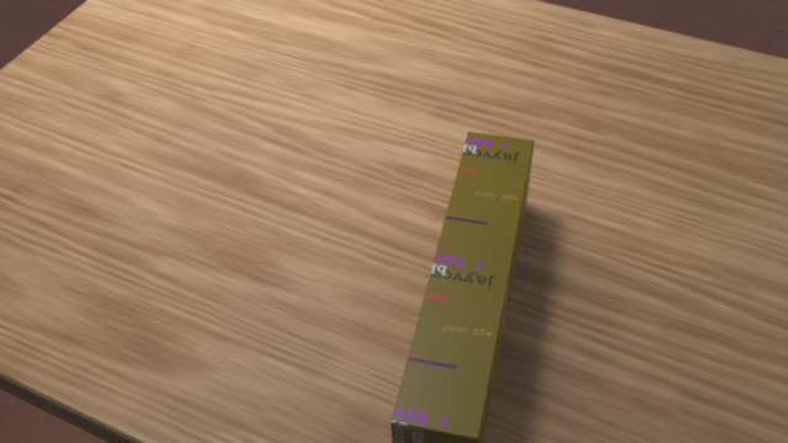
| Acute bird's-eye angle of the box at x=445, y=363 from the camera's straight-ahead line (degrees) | 16 |
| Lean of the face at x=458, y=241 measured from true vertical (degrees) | 90 |
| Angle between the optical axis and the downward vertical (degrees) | 42 |
